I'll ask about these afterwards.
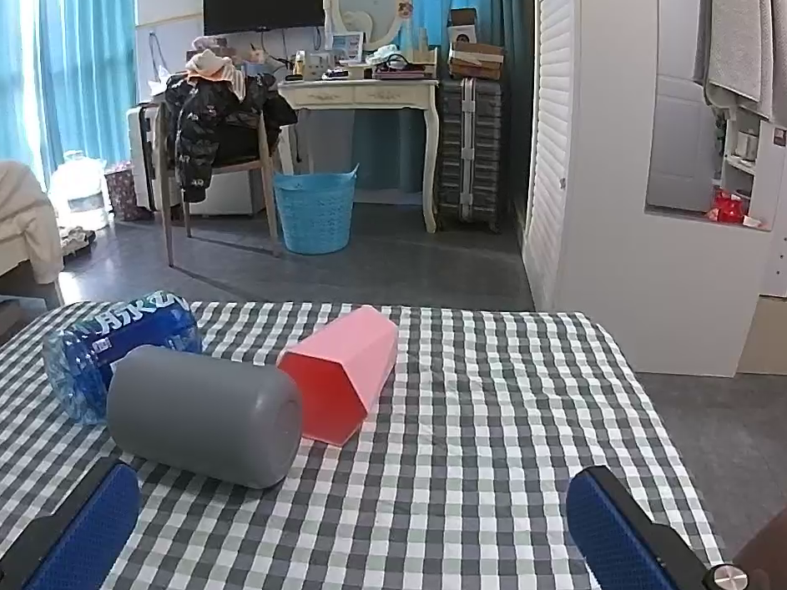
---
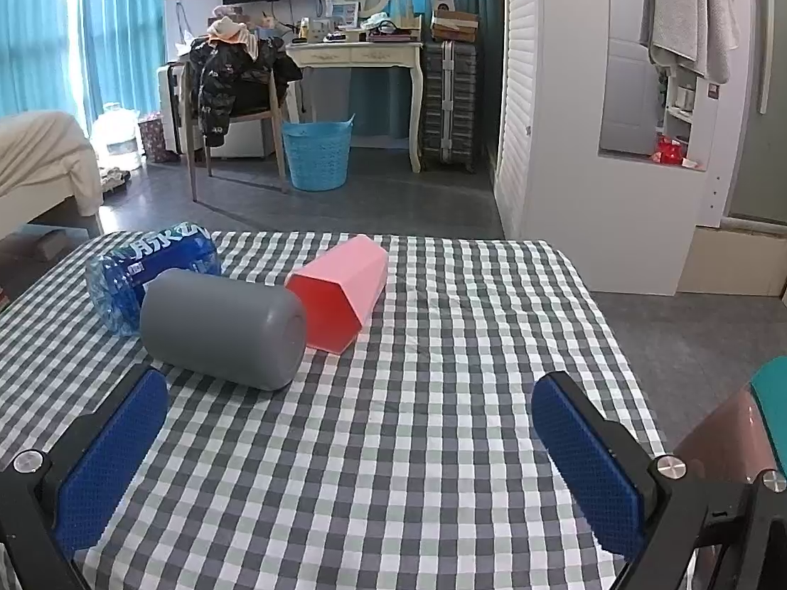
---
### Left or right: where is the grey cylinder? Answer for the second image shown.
left

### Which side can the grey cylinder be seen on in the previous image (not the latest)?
left

